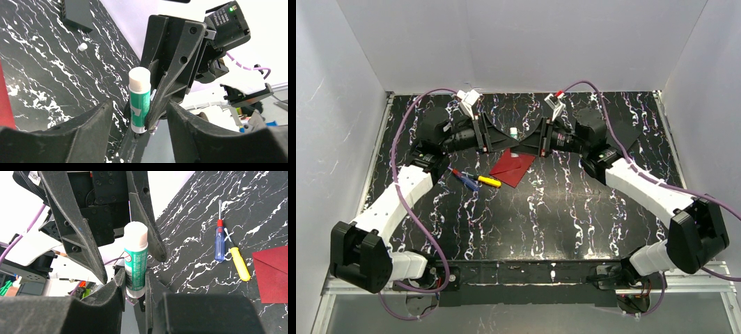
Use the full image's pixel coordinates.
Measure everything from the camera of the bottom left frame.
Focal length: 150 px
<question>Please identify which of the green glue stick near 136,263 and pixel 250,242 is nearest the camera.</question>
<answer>The green glue stick near 136,263, it seems.</answer>
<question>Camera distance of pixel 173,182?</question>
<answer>66.1cm from the camera.</answer>
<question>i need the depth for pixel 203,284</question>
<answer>39.8cm.</answer>
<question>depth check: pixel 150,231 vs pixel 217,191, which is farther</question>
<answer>That's pixel 217,191.</answer>
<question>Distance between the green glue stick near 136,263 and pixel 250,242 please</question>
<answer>That's roughly 34.0cm.</answer>
